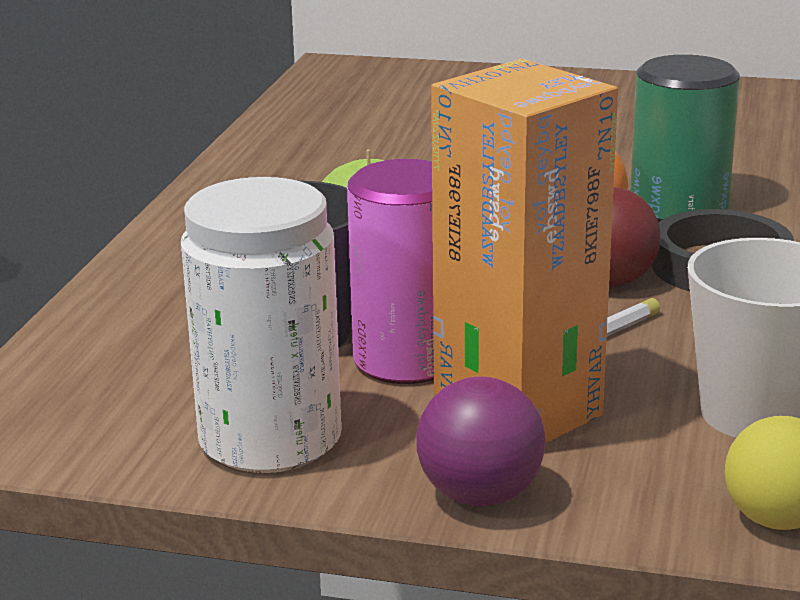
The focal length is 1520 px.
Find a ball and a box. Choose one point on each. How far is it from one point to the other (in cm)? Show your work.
Ball: pixel (480, 441), depth ≈ 75.3 cm
Box: pixel (524, 234), depth ≈ 77.6 cm
Difference across the image ≈ 10.6 cm
Depth difference = 77.6 - 75.3 = 2.3 cm
Total distance = √(difference across the image² + depth difference²) = √(10.6² + 2.3²) = 10.8 cm
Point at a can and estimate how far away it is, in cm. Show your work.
Pixel: (392, 270)
Edge pixels: (389, 160), (393, 382)
Size in the image = √((393 - 389)² + (382 - 160)²) = 222 px
Real size ≈ 13.2 cm
Depth = focal length · real size / size in the image = 1520 · 13.2 / 222 = 90.4 cm
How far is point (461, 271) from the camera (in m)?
0.825
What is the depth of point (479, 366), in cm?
83.8
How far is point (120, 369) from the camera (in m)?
0.934
